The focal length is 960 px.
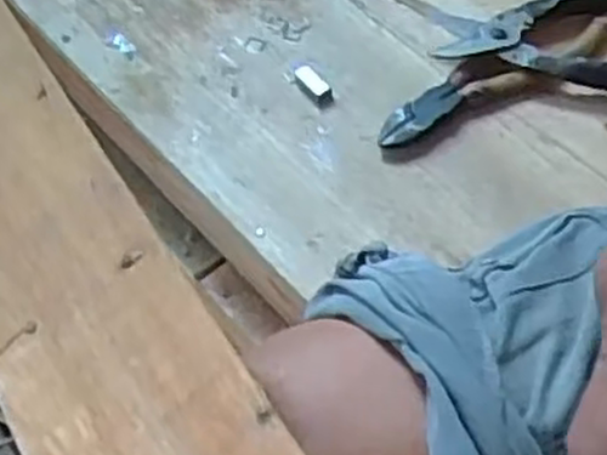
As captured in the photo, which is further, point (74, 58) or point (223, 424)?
point (74, 58)

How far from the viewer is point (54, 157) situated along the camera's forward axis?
399 millimetres

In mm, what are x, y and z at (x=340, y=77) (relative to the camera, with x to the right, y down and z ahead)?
(23, -94, 598)

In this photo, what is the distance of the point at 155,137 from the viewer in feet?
1.916

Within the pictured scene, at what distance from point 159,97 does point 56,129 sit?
19.4cm

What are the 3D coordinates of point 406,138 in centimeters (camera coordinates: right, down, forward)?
(6.0, -5.2, 56.3)

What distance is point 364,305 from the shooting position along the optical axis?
0.333 metres

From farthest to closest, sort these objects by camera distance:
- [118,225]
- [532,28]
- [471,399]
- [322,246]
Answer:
[532,28]
[322,246]
[118,225]
[471,399]

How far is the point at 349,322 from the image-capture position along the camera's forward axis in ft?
1.115

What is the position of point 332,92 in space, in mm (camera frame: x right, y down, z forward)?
(18, -83, 589)

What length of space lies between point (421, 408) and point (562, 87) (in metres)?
0.326

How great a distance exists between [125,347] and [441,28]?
34.8 cm

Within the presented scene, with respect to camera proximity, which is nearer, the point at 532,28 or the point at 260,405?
the point at 260,405

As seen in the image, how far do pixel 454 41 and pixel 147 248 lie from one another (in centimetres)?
30.3

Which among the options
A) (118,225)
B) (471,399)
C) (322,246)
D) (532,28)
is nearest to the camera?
(471,399)

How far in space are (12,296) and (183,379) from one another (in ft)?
0.281

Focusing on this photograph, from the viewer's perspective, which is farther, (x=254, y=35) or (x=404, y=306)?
(x=254, y=35)

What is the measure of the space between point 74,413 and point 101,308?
40 mm

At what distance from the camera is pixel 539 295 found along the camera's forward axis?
32.9 cm

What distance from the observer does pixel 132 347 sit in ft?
1.095

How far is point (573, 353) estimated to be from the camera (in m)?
0.317

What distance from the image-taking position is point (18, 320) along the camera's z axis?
0.356m

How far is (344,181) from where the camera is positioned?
556mm
